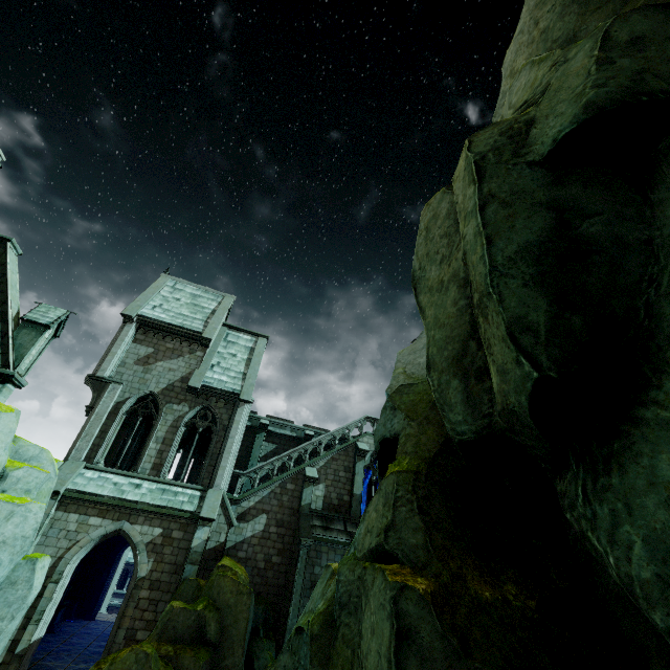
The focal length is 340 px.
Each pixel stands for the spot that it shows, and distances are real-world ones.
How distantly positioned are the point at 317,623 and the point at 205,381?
1676cm

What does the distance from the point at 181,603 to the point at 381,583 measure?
12.4 metres

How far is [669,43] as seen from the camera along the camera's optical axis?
3.91 m

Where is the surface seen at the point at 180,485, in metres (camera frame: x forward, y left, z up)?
(17.41, 8.02, -7.81)

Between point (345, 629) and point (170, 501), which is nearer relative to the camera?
point (345, 629)

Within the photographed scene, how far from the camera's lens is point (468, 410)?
4504mm

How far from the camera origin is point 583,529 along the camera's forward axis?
10.1ft

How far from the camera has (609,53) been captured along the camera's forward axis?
4.16 metres

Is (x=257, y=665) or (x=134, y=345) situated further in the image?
(x=134, y=345)

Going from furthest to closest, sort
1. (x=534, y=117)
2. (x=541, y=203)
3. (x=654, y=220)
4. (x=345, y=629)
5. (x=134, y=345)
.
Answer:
(x=134, y=345) → (x=345, y=629) → (x=534, y=117) → (x=541, y=203) → (x=654, y=220)

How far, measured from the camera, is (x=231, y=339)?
24625 mm

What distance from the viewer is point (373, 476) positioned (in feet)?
72.1

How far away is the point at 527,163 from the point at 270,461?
19.6 m

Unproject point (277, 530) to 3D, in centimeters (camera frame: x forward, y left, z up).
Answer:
(1866, 318, -1087)

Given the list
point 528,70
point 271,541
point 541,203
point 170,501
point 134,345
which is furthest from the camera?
point 134,345

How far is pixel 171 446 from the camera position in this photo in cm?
1825

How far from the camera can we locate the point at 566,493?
338 cm

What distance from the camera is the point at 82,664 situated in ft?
47.6

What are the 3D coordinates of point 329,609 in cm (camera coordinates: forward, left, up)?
(570, 10, -467)

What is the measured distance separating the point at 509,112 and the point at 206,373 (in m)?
19.7

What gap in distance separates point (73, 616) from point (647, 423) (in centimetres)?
3095

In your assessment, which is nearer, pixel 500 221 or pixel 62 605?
pixel 500 221

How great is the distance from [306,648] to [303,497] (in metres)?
14.3
